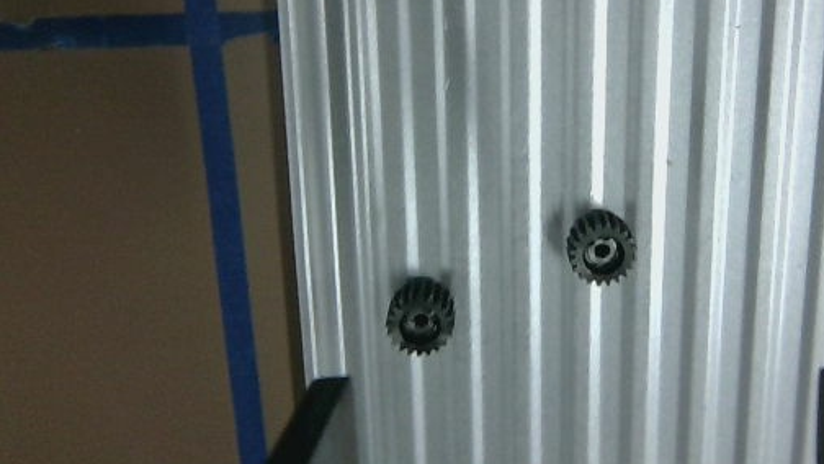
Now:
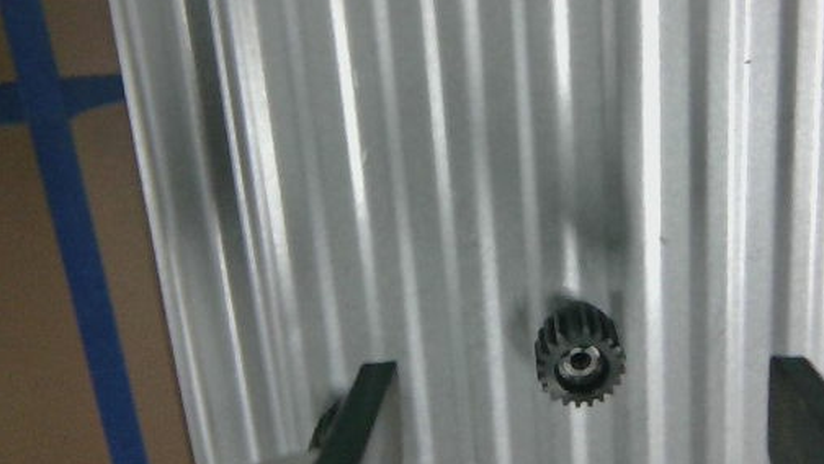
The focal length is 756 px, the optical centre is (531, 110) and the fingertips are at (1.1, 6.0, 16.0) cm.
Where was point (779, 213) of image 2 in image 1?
[756, 145]
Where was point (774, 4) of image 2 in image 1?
out of view
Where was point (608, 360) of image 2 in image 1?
[623, 249]
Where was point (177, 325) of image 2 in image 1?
[296, 211]
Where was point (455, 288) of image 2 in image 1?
[508, 192]
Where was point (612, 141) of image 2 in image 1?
[634, 83]
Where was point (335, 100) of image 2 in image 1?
[429, 40]
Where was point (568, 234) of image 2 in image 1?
[596, 154]
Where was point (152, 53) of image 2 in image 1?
out of view
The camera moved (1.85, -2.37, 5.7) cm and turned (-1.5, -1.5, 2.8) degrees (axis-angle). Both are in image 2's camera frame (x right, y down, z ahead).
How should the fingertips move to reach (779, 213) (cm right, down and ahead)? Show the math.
Same point in image 1: (756, 145)
Lens distortion: small
Without the rotation = (756, 145) rotated by (1.5, 1.5, -2.8) degrees = (779, 114)
Parallax in y = 114 − 213 = -99 px
Pixels from centre = 114 − 110 = 4 px
Depth = (focal length × move down − pixels from centre × move ahead) ÷ parallax = (756 × (-2.37) − 4 × 5.7) ÷ (-99) = (-1791.72 − 22.8) ÷ (-99) = -1814.52 ÷ (-99) = 18.3 cm
Right of the camera = (x − centre x) × depth ÷ focal length = (779 − 531) × 18.3 ÷ 756 = 6.0 cm
Down from the camera = (y − centre y) × depth ÷ focal length = (213 − 110) × 18.3 ÷ 756 = 2.5 cm
Offset = (right, down, depth) − fingertips = (6.0, 2.5, 18.3) − (1.1, 6.0, 16.0) = (4.9, -3.5, 2.3) cm
If I closed now, would that point be between the fingertips? no
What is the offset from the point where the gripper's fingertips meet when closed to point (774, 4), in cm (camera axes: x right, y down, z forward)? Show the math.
Same point in image 1: out of view, so can't triangulate
Estimated depth ≈ 16.8 cm
Right of the camera = (x − centre x) × depth ÷ focal length = (774 − 531) × 16.8 ÷ 756 = 5.4 cm
Down from the camera = (y − centre y) × depth ÷ focal length = (4 − 110) × 16.8 ÷ 756 = -2.4 cm
Offset = (right, down, depth) − fingertips = (5.4, -2.4, 16.8) − (1.1, 6.0, 16.0) = (4.3, -8.4, 0.8) cm
If I closed now, would that point be between the fingertips? no
